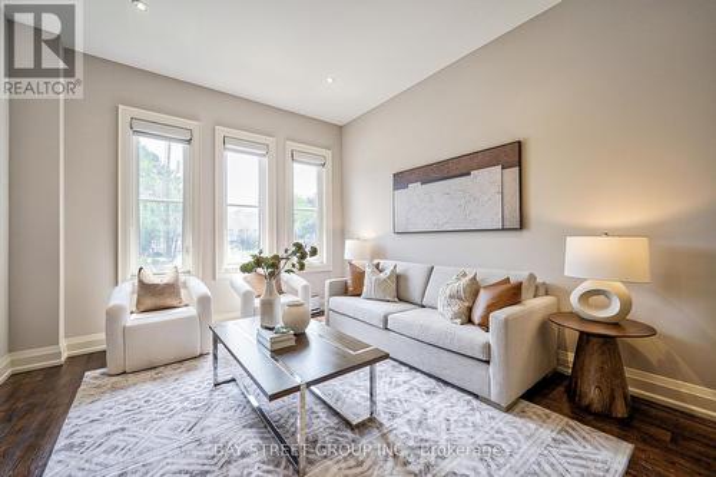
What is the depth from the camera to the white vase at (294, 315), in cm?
206.1
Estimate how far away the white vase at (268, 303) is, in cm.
208.8
